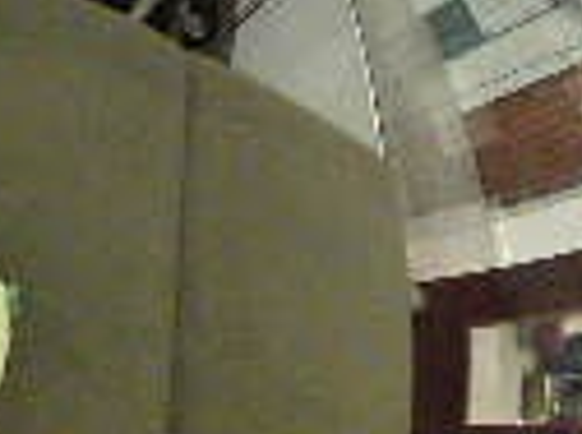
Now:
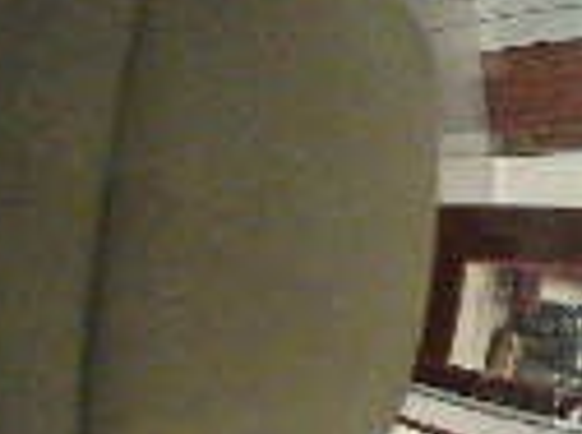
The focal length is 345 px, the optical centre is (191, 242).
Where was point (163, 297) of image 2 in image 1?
[215, 420]
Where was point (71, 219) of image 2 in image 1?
[163, 385]
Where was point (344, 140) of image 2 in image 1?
[324, 291]
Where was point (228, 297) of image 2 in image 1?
[253, 414]
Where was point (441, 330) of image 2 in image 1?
[459, 396]
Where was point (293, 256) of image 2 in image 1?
[293, 380]
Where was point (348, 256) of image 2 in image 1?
[336, 370]
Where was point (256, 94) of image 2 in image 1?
[259, 284]
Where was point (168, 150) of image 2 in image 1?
[210, 336]
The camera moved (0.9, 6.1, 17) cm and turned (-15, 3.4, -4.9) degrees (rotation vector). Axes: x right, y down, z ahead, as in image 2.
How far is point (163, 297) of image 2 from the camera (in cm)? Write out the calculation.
Match in image 1: (215, 420)
Lens distortion: too large to triangulate
Depth ≈ 21.3 cm
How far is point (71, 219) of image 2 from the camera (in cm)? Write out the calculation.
Match in image 1: (163, 385)
Lens distortion: too large to triangulate
Depth ≈ 17.8 cm
